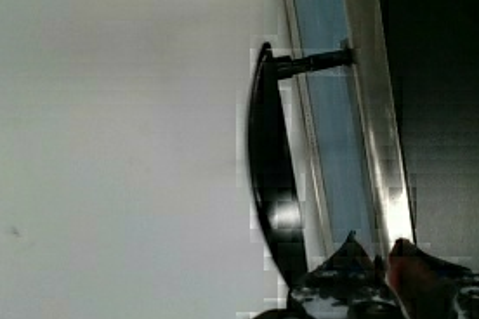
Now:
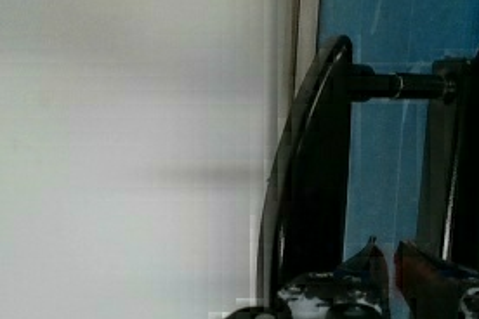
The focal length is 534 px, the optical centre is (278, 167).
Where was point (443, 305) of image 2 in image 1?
on the gripper
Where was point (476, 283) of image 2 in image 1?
on the gripper
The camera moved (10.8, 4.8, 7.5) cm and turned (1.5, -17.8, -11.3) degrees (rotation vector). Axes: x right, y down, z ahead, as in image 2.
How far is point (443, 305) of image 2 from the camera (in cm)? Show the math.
Match in image 1: it moves with the camera, so can't triangulate
Estimated depth ≈ 11.9 cm
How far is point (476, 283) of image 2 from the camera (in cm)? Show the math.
Match in image 1: it moves with the camera, so can't triangulate
Estimated depth ≈ 12.3 cm
